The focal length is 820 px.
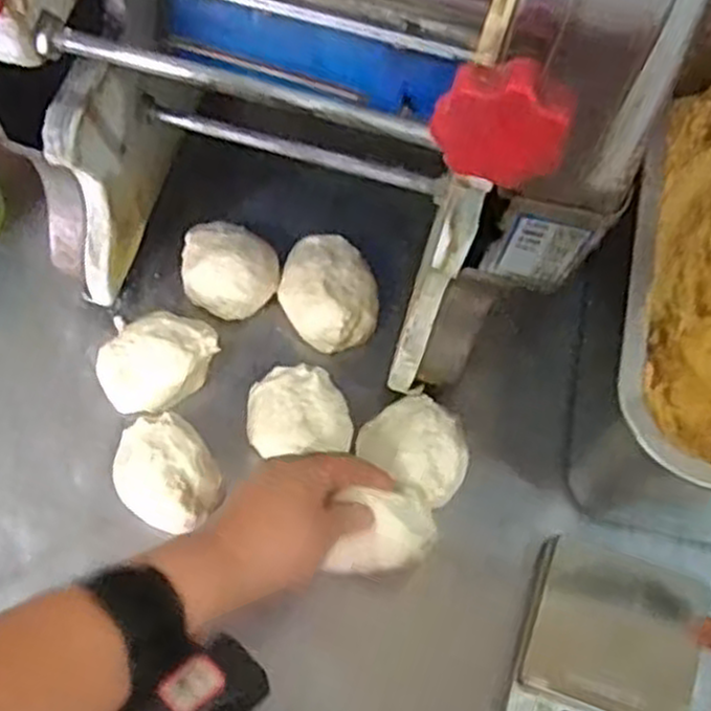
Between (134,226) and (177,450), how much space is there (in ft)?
0.540

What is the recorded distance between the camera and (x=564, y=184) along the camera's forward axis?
354mm

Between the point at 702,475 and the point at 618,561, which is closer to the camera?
the point at 702,475

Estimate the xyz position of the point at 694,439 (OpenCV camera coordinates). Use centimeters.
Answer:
(17.8, 4.8, 45.9)

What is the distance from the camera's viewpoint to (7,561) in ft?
1.677

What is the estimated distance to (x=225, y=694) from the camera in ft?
1.154

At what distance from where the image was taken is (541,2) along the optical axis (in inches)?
11.35

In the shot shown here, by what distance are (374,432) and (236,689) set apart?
22.5cm

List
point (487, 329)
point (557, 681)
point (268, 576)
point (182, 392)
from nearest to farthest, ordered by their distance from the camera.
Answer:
point (268, 576), point (557, 681), point (182, 392), point (487, 329)

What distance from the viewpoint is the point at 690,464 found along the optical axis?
449mm

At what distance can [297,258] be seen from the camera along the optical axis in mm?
601

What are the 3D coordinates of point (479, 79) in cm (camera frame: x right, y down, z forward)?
(3.8, -8.6, 28.5)

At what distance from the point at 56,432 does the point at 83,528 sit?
0.071 m

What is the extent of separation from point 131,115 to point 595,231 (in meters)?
0.283

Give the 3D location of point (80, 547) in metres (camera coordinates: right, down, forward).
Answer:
(-0.186, 0.129, 0.524)

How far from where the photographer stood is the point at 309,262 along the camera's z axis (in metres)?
0.592

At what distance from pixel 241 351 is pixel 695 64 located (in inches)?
14.32

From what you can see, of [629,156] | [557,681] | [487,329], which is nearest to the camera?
[629,156]

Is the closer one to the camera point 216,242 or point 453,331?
point 453,331

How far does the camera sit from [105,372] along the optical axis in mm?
549

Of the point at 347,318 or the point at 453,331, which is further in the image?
the point at 347,318

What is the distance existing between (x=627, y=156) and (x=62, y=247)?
0.357 metres

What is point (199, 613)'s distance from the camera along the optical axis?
0.382m
